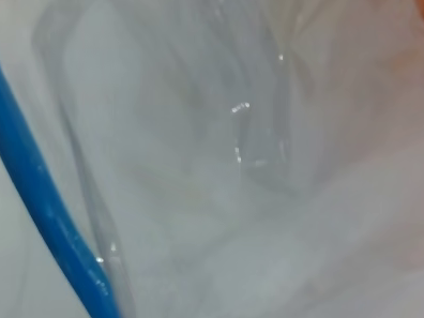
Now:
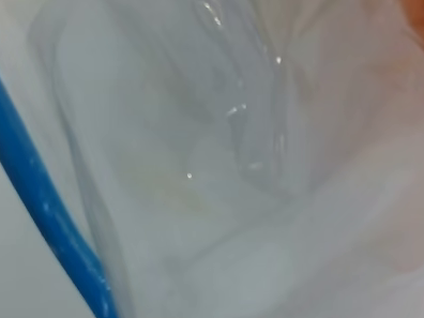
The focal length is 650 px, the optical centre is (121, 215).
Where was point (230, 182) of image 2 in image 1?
[254, 186]
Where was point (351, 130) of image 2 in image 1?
[375, 130]
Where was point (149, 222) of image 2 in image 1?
[173, 228]
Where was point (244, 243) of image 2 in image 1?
[269, 247]
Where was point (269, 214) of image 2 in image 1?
[293, 217]
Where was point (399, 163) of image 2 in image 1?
out of view
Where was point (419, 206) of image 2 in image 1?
out of view
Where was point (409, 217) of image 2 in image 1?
out of view
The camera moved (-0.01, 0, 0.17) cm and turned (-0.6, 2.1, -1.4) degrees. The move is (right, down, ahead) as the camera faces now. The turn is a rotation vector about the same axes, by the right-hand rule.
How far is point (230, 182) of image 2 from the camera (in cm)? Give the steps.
In image 1: (254, 186)
Lens distortion: small
With the camera's turn undone = (254, 186) rotated by (0.6, -2.1, 1.4) degrees = (230, 182)
Shift in x = 230 - 230 = 0 px, too small to triangulate
Estimated depth ≈ 25.7 cm
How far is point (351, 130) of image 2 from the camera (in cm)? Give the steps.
In image 1: (375, 130)
Lens distortion: small
With the camera's turn undone = (375, 130) rotated by (0.6, -2.1, 1.4) degrees = (350, 130)
Shift in x = 350 - 351 = -1 px, too small to triangulate
Estimated depth ≈ 22.7 cm
